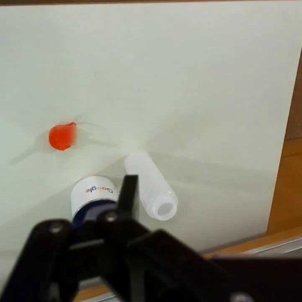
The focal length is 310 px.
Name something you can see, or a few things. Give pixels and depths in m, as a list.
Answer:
- bottle [153,184]: 0.476 m

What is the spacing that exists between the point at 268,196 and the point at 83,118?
513mm

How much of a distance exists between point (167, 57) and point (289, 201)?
1163 mm

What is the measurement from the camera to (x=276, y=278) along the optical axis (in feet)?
0.281

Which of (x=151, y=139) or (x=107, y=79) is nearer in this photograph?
(x=107, y=79)

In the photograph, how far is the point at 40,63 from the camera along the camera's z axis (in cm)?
47.5

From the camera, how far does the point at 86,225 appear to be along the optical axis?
0.392 feet

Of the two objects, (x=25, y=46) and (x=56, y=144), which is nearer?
(x=25, y=46)

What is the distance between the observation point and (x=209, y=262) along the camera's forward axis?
0.084 metres

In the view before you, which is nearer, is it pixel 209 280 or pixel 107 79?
pixel 209 280

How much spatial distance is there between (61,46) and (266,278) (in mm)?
465

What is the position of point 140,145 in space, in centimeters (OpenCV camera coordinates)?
(-2.1, -1.0, 59.0)

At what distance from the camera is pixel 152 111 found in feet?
1.856

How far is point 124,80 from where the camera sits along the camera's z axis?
0.524 m

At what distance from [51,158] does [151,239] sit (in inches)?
19.17

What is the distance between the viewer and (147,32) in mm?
500

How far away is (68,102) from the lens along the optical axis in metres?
0.513

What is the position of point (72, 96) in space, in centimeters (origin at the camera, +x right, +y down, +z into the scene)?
(-12.8, -8.9, 51.1)
